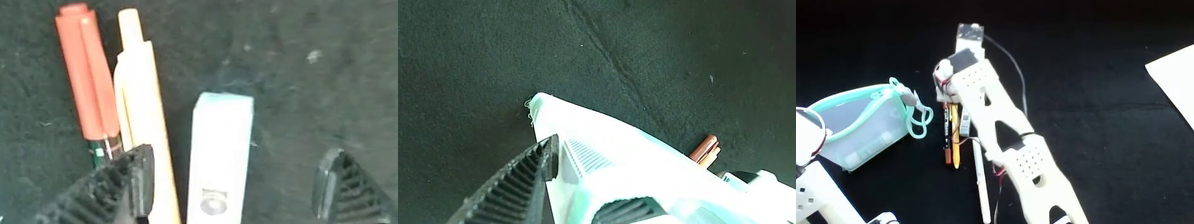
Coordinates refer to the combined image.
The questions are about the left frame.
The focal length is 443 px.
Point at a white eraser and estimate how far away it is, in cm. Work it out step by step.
Pixel: (218, 186)
Edges: (190, 182), (244, 188)
Apparent size = sqrt((244 - 190)^2 + (188 - 182)^2) = 54 px
Physical size: about 1.8 cm
Depth = focal length * physical size / apparent size = 443 * 1.8 / 54 = 14.8 cm
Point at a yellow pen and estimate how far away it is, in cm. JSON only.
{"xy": [149, 126], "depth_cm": 14.1}
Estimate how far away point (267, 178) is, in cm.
15.5
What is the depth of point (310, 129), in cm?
14.9
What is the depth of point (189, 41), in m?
0.145
